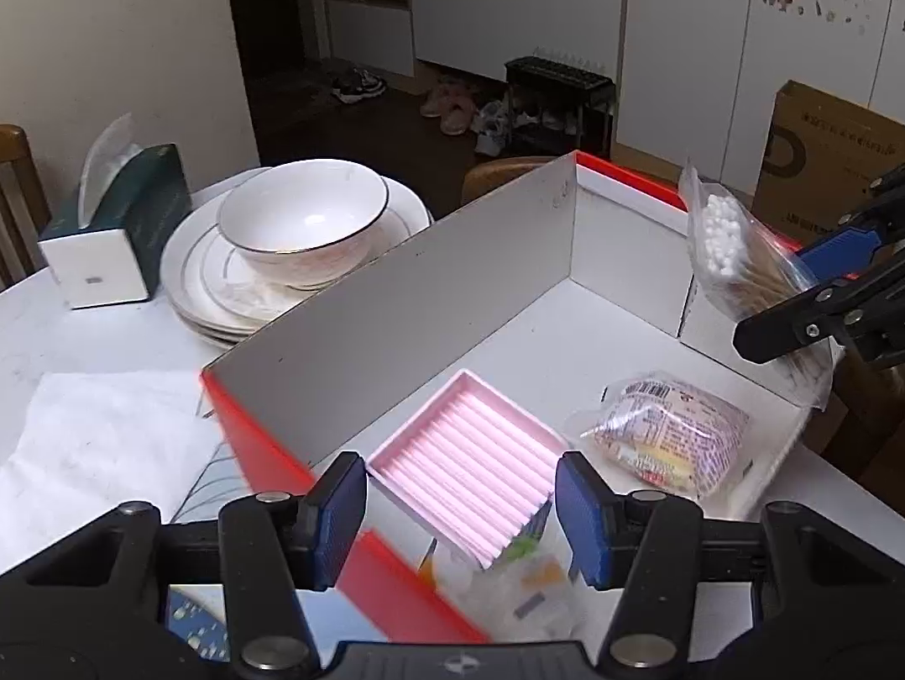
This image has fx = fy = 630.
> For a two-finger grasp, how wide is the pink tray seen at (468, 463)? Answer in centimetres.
4.3 centimetres
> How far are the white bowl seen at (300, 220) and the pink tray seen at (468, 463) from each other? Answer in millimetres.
320 millimetres
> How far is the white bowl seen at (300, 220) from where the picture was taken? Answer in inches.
17.3 inches
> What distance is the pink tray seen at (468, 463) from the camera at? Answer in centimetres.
16.3 centimetres
